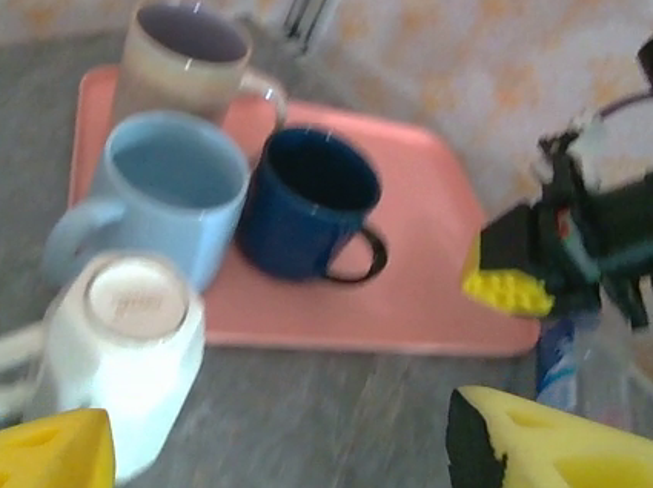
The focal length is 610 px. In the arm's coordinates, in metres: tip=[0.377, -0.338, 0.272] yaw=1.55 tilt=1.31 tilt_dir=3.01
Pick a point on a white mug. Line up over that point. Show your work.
White mug: pixel (132, 358)
Going straight down, the gripper lands: below the image
Gap right in the image ~ -0.009 m
Gap up in the image ~ 0.096 m
Image right, in the arm's axes = (cos(yaw), sin(yaw)) = (cos(1.55), sin(1.55)) = (0.021, 1.000)
Image up, in the arm's axes = (-sin(yaw), cos(yaw)) = (-1.000, 0.021)
Move = gap right * image right + gap up * image up = -0.009 * (0.021, 1.000) + 0.096 * (-1.000, 0.021) = (-0.096, -0.007) m
New position = tip + move = (0.377, -0.338) + (-0.096, -0.007) = (0.281, -0.345) m
Length of the move = sqrt((-0.096)**2 + (-0.007)**2) = 0.096 m
Already lined up (within 0.02 m)? 0.096 >= 0.02, so no
